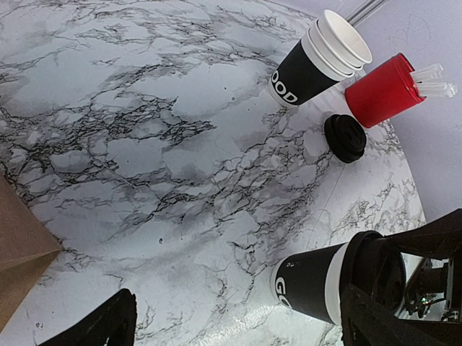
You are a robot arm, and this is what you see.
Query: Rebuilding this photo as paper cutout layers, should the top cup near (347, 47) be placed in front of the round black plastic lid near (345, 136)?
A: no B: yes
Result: B
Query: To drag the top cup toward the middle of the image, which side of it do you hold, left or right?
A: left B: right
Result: A
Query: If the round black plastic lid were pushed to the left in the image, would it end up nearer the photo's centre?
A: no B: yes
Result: B
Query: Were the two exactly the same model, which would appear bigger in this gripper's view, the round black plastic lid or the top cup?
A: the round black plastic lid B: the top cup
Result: B
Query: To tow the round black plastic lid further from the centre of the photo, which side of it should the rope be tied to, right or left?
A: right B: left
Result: A
